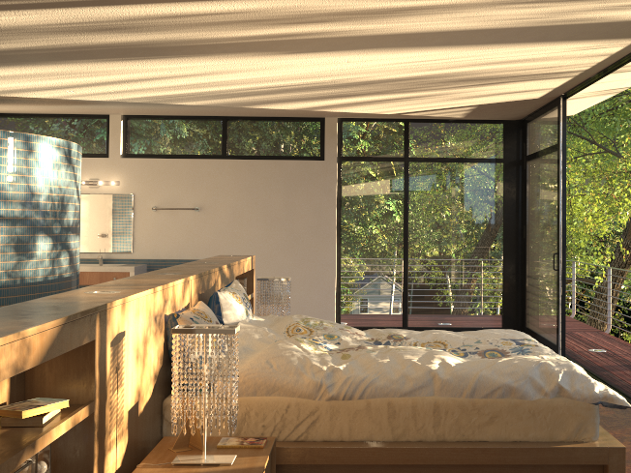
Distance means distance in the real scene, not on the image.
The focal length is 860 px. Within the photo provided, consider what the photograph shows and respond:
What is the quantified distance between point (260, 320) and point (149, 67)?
177 cm

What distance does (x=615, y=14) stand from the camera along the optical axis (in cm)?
440

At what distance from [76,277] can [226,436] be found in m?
2.04

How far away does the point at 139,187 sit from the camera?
9935 mm

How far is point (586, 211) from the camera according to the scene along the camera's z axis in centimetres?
1160

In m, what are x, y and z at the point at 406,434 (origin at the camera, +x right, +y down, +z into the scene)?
(0.42, 0.91, 3.93)

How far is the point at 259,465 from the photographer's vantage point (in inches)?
130

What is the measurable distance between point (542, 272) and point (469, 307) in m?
1.38

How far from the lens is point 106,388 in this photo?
3134 mm

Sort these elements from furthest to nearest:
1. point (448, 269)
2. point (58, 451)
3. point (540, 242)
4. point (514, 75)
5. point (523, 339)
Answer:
point (448, 269)
point (540, 242)
point (514, 75)
point (523, 339)
point (58, 451)

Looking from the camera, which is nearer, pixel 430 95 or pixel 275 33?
pixel 275 33

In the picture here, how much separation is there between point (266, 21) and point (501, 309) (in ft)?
22.7

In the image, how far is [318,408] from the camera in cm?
394

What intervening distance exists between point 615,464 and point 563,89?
4436 mm

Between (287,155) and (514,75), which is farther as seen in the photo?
(287,155)

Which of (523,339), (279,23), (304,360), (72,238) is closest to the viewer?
(279,23)

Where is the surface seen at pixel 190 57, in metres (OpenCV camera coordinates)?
(-0.60, -0.86, 4.13)

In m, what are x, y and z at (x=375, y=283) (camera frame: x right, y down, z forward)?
(0.69, 0.55, 9.94)

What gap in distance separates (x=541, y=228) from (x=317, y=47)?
512cm

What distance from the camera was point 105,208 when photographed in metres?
9.94

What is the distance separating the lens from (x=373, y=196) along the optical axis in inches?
391

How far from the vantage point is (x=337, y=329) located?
5035 millimetres

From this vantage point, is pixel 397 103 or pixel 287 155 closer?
pixel 397 103
